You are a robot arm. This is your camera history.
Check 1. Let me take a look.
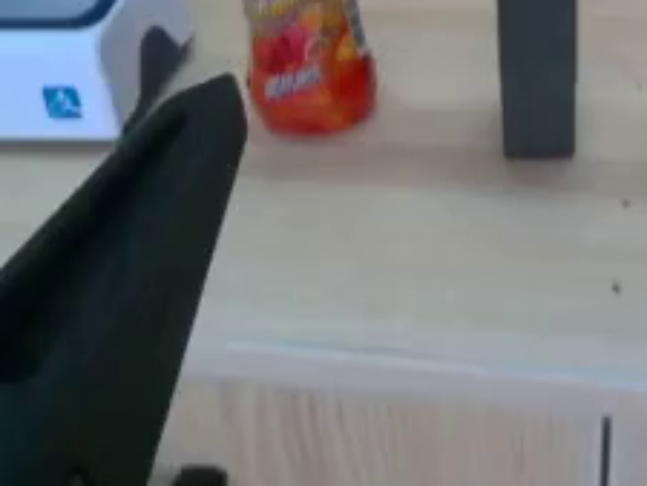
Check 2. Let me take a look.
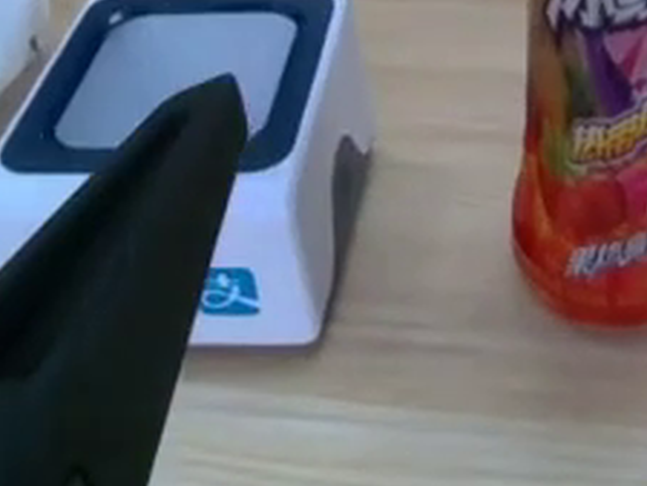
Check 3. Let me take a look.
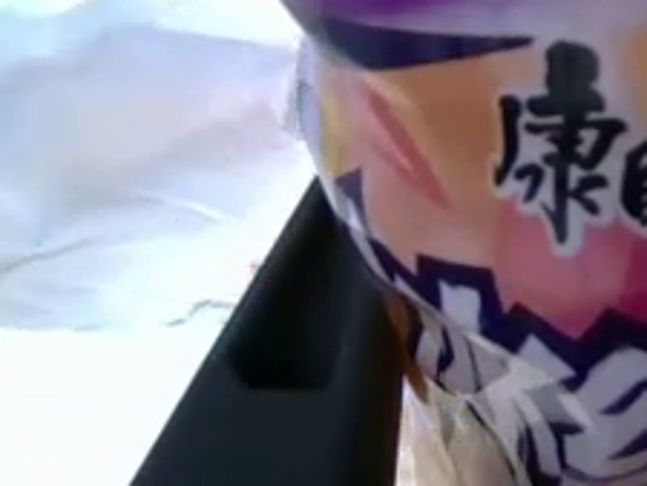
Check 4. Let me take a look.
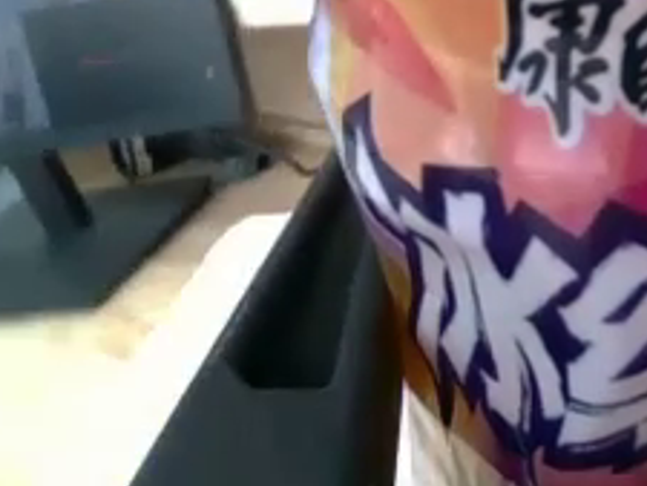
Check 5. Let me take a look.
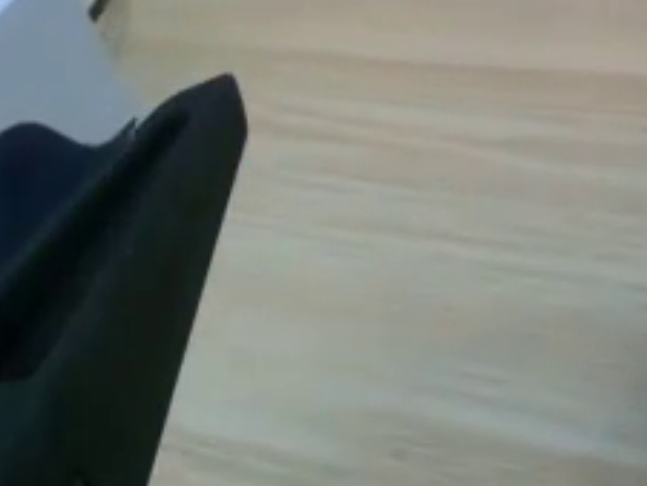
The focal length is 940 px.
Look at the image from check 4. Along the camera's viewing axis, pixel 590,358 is 7 centimeters out.
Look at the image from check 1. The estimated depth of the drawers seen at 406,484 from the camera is 41 centimeters.
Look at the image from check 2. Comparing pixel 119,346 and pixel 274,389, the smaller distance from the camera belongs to pixel 119,346.
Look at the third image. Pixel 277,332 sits 9 centimeters from the camera.
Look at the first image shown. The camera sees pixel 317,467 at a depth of 42 centimeters.
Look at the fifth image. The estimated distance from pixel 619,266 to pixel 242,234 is 11 centimeters.
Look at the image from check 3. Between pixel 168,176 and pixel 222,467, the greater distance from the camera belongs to pixel 168,176.
